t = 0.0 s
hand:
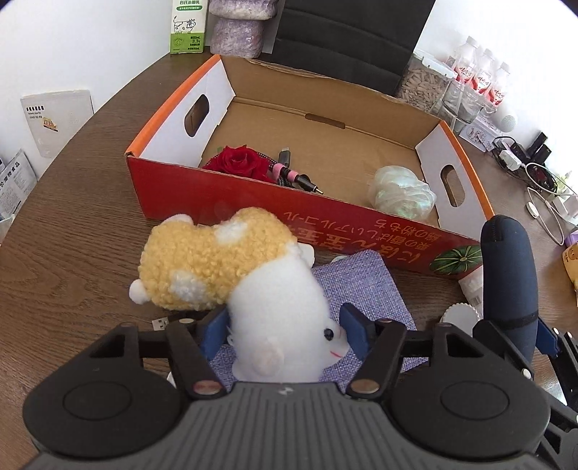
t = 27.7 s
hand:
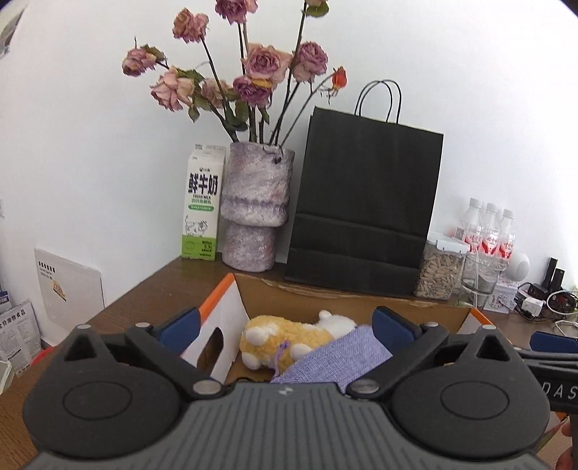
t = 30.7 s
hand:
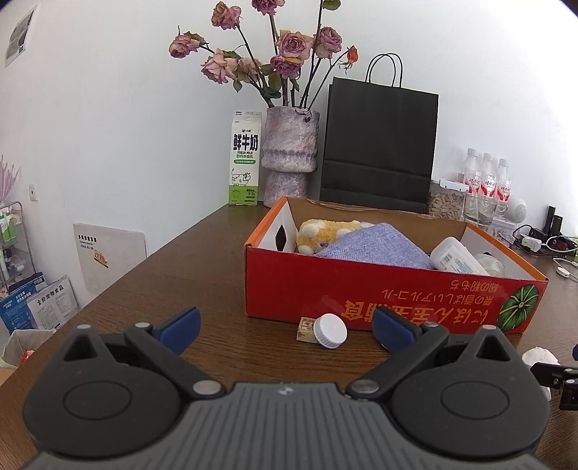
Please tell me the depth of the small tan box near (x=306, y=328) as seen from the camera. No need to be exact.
Depth: 22 centimetres.
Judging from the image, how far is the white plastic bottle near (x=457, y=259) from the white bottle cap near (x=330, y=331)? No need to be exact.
Looks like 17 centimetres.
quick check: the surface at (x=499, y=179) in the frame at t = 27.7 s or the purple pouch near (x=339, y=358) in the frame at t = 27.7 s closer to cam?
Looks like the purple pouch near (x=339, y=358) in the frame at t = 27.7 s.
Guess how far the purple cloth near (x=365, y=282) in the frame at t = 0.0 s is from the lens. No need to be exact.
19 centimetres from the camera.
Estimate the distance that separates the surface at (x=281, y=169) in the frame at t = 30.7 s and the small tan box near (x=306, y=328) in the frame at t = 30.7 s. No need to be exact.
It's about 44 centimetres.
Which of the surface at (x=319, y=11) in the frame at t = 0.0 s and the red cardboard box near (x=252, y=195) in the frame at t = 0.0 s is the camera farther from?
It's the surface at (x=319, y=11) in the frame at t = 0.0 s.
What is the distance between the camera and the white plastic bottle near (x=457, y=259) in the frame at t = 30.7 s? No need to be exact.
25 centimetres, roughly.
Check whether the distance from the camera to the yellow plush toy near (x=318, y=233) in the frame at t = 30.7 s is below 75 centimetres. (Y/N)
Y.
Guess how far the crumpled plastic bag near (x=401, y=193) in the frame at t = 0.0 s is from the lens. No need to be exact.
Roughly 22 centimetres from the viewpoint.
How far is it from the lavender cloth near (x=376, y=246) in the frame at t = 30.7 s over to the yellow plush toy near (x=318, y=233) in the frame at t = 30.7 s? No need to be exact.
8 centimetres
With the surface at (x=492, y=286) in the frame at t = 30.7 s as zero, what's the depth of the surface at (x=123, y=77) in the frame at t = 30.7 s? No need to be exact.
About 47 centimetres further away.
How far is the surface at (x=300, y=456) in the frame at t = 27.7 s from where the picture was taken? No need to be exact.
4 centimetres from the camera.
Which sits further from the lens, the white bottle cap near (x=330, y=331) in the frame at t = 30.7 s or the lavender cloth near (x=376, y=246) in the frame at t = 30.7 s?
The lavender cloth is further away.
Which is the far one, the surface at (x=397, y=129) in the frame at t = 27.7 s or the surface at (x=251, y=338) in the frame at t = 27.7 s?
The surface at (x=397, y=129) in the frame at t = 27.7 s is further.
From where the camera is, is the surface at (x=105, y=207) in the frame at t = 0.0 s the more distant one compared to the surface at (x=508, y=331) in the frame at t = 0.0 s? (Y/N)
Y.
